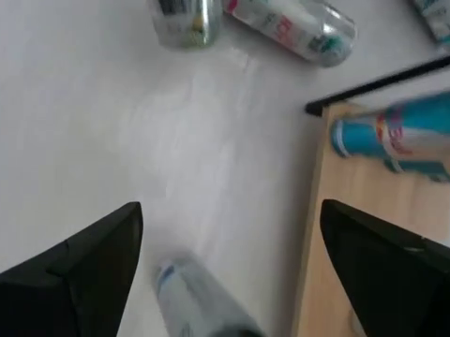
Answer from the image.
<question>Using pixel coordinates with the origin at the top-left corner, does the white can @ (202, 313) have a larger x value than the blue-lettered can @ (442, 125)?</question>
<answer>No.</answer>
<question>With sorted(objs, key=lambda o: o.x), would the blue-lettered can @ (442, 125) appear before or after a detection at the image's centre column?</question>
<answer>After.</answer>
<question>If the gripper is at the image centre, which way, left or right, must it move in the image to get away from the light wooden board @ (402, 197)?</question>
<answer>Left.</answer>
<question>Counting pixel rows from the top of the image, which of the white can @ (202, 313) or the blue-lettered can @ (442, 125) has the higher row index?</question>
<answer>The white can.</answer>
